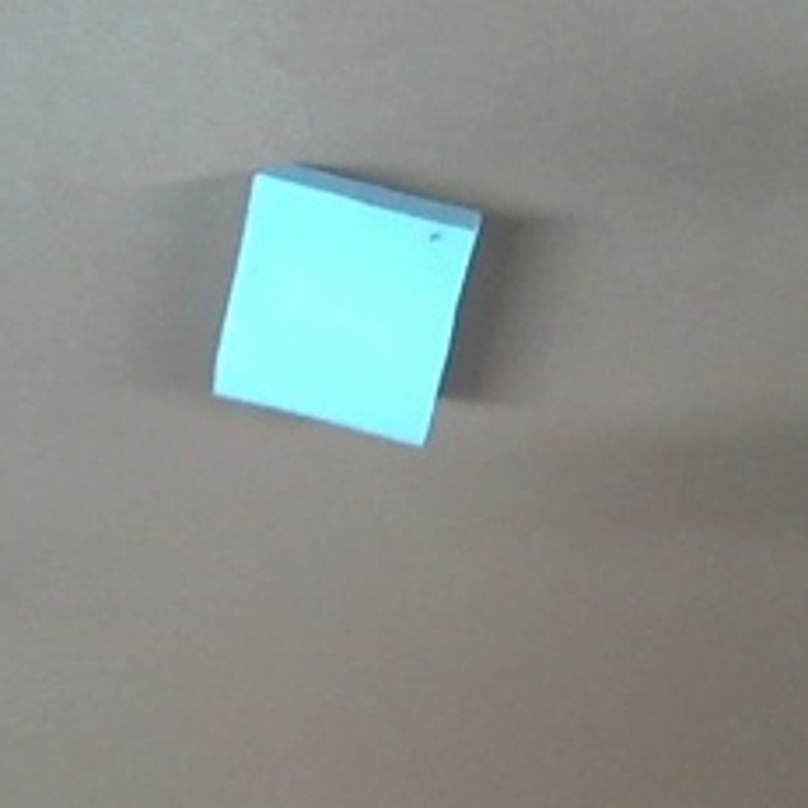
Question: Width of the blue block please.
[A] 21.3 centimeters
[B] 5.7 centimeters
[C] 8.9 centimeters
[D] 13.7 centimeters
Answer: B

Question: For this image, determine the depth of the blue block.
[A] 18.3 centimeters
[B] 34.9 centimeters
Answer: B

